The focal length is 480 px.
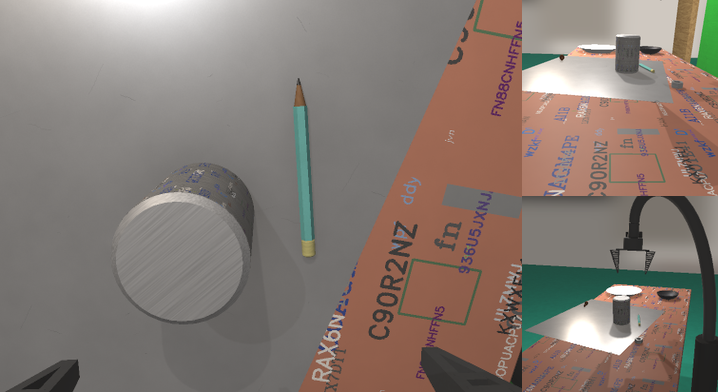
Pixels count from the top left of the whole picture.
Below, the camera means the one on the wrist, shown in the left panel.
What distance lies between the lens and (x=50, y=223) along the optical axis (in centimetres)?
36.1

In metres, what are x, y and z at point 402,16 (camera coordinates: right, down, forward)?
(0.096, -0.121, 0.329)

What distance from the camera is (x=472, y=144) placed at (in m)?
0.347

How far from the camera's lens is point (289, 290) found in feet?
1.221

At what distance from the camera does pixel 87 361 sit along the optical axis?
38.6cm

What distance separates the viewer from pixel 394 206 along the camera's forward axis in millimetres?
358

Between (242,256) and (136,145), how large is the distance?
5.64 inches

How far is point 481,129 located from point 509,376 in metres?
0.204

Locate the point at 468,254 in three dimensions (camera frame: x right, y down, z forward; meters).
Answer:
(0.159, 0.045, 0.365)

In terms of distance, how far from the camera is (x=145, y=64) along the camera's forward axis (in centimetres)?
33.7

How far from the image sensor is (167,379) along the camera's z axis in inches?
15.32

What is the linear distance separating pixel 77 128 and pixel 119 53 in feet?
0.200

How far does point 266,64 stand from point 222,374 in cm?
24.3

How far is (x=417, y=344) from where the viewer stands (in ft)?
1.253

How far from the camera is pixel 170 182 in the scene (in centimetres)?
28.2

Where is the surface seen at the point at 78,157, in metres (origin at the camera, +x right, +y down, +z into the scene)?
(-0.132, -0.028, 0.351)

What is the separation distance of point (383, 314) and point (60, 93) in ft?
0.953
